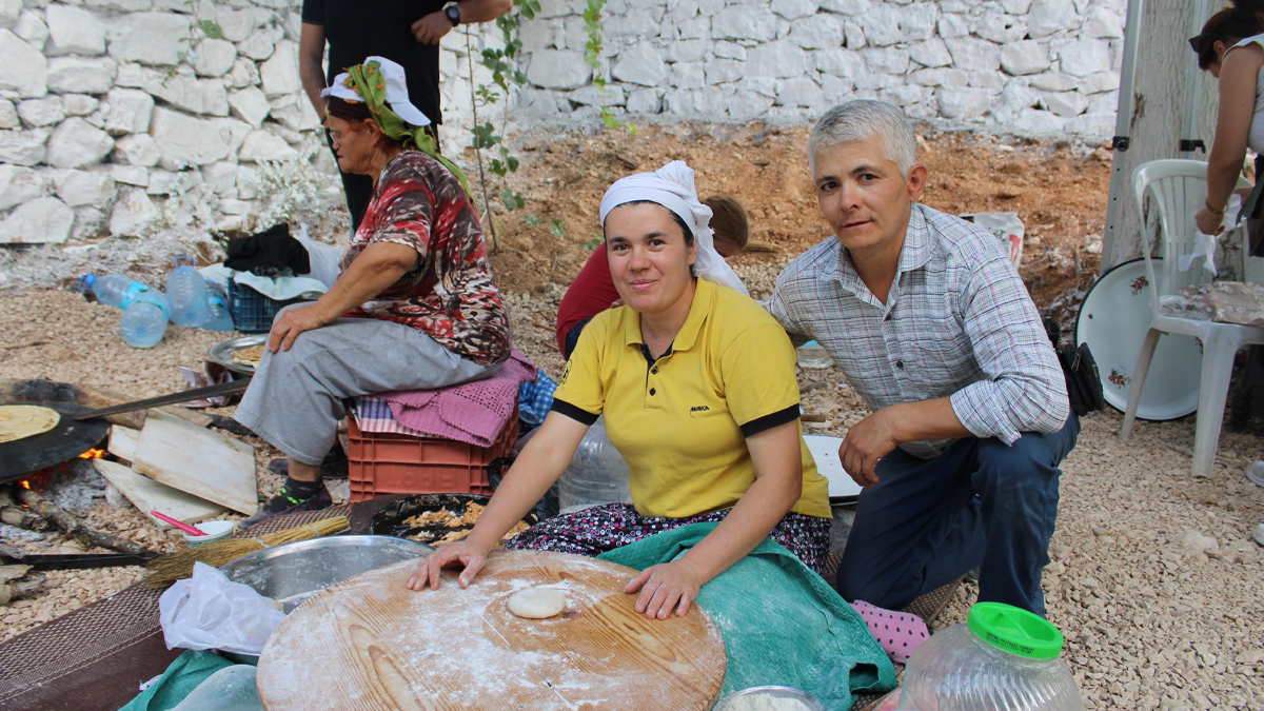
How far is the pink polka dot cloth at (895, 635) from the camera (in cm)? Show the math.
Edges: (856, 599), (905, 662)
Real size ≈ 21.5 cm
Size in the image = √((905 − 856)² + (662 − 599)²) = 80 px
Focal length ≈ 740 px
Depth = focal length × real size ÷ size in the image = 740 × 21.5 ÷ 80 = 198.9 cm
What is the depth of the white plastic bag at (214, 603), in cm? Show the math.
Edges: (160, 614), (286, 614)
Real size ≈ 30.4 cm
Size in the image = 286 − 160 = 126 px
Depth = focal length × real size ÷ size in the image = 740 × 30.4 ÷ 126 = 178.5 cm
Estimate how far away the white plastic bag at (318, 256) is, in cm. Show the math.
Edges: (294, 235), (340, 260)
Real size ≈ 32.3 cm
Size in the image = √((340 − 294)² + (260 − 235)²) = 52 px
Depth = focal length × real size ÷ size in the image = 740 × 32.3 ÷ 52 = 459.7 cm
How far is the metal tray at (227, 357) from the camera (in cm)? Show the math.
Edges: (206, 359), (268, 334)
Real size ≈ 35.0 cm
Size in the image = √((268 − 206)² + (359 − 334)²) = 67 px
Depth = focal length × real size ÷ size in the image = 740 × 35.0 ÷ 67 = 386.6 cm
